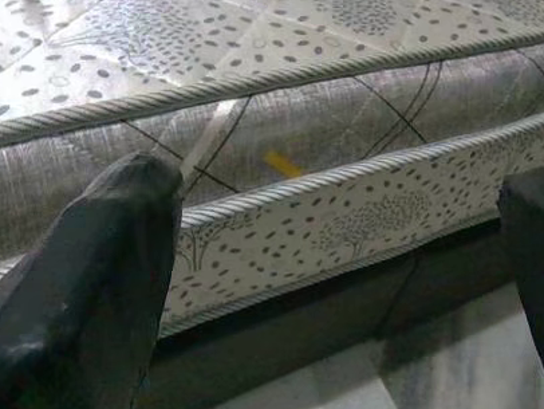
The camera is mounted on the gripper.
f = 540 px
Please tell me whether pixel (x=137, y=36) or pixel (x=316, y=4) is farther from the camera.
It would be pixel (x=316, y=4).
is pixel (x=257, y=59) further away than 17 cm from cam
(yes/no)
Yes
depth of pixel (x=314, y=95)
33.5 cm from the camera.
